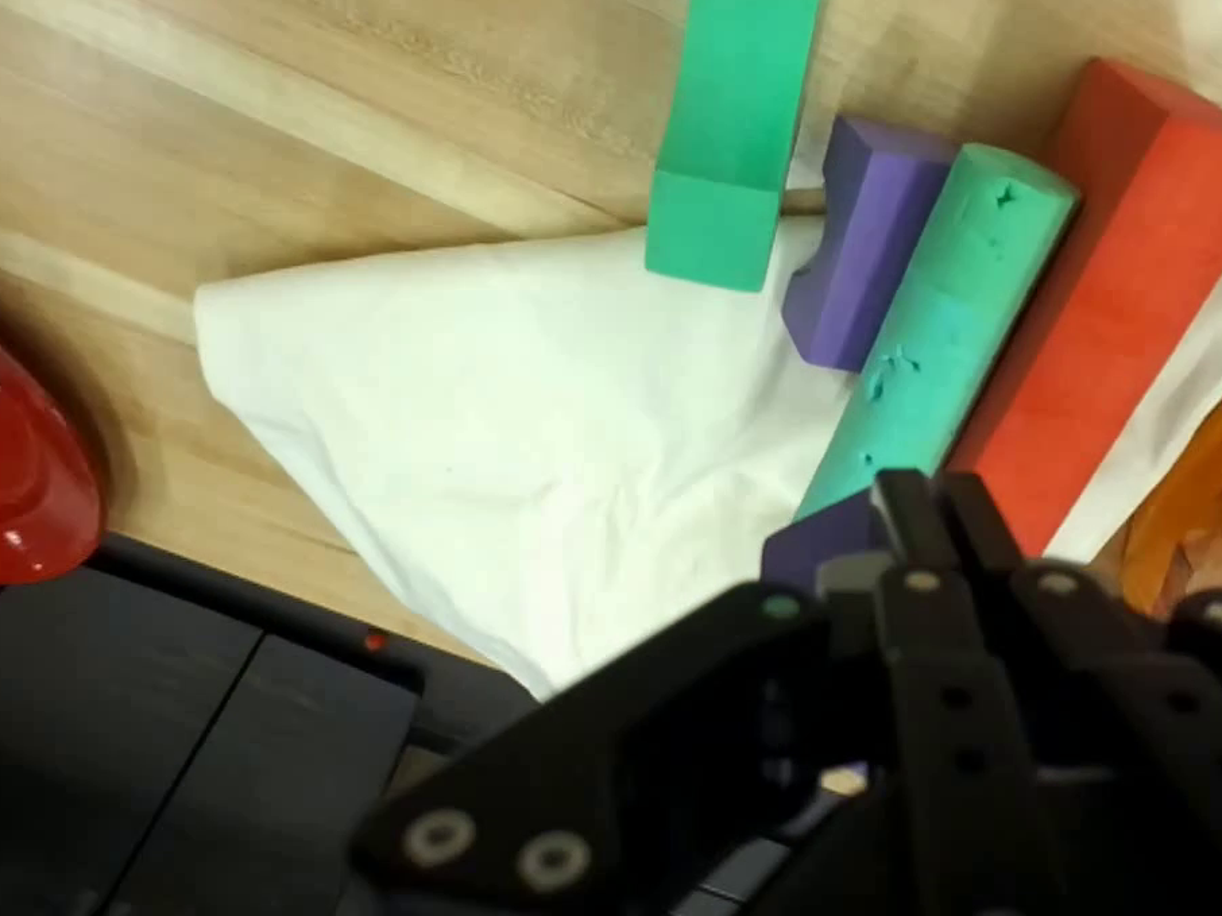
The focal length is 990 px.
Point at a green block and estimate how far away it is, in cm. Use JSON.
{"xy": [723, 162], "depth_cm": 28.3}
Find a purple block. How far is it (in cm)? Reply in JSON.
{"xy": [885, 165], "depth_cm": 30.0}
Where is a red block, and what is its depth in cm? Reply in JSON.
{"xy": [1172, 169], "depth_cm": 25.4}
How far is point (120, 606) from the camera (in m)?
2.18
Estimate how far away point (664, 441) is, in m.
0.41
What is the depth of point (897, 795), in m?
0.09
